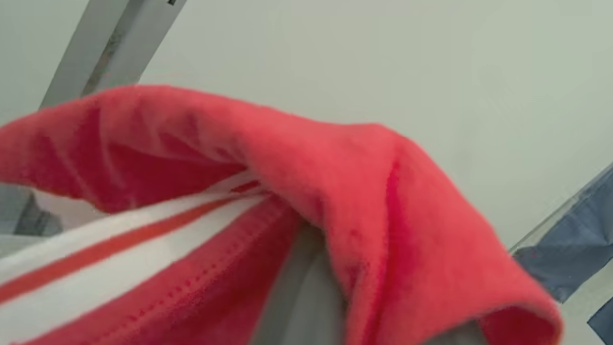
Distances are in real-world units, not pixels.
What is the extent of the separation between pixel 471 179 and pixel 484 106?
0.200m

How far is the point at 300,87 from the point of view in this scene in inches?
25.10

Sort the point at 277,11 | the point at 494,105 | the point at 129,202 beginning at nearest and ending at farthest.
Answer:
the point at 129,202, the point at 277,11, the point at 494,105

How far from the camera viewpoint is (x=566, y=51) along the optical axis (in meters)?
0.700

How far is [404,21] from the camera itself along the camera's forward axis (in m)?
0.591

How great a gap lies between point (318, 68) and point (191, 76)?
0.165 m

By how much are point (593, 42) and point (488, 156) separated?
0.893ft

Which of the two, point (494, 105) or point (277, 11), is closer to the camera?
point (277, 11)

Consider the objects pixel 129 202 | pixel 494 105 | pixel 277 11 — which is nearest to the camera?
pixel 129 202

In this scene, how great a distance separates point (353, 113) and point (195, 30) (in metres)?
0.265

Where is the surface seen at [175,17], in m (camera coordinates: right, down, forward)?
(-0.149, -0.177, 0.525)

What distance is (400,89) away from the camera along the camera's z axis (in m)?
0.681

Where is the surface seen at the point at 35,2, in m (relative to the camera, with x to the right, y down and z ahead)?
(-0.277, -0.174, 0.475)

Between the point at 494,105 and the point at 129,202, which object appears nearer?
the point at 129,202

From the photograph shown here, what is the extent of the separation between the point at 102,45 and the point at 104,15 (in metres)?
0.038

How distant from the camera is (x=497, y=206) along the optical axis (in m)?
1.008

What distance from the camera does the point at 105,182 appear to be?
126mm

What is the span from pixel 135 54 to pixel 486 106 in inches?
21.39

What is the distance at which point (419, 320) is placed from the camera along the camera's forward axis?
0.066 m

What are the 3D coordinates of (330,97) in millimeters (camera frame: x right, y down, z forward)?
(36, -108, 663)

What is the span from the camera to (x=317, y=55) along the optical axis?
60.3cm

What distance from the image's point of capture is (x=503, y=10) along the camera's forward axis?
2.011ft
